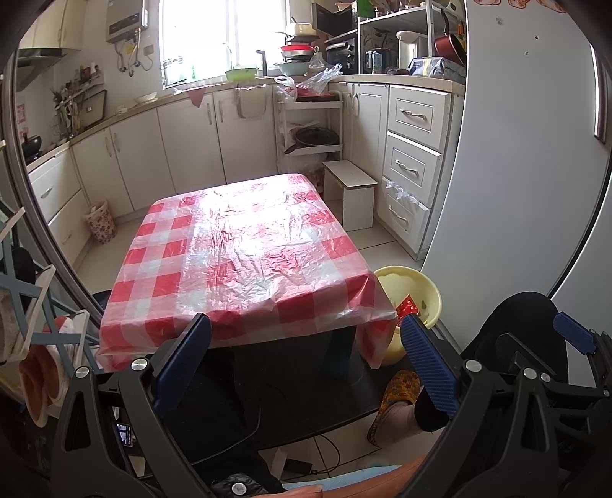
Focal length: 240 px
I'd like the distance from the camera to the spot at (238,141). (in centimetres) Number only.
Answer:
135.6
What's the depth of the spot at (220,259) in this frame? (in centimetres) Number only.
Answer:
42.5
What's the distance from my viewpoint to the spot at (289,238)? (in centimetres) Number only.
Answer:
46.9
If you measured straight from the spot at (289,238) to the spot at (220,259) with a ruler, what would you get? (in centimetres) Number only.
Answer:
14.3
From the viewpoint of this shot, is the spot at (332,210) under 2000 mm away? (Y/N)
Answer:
Y
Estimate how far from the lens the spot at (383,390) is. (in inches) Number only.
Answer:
22.9
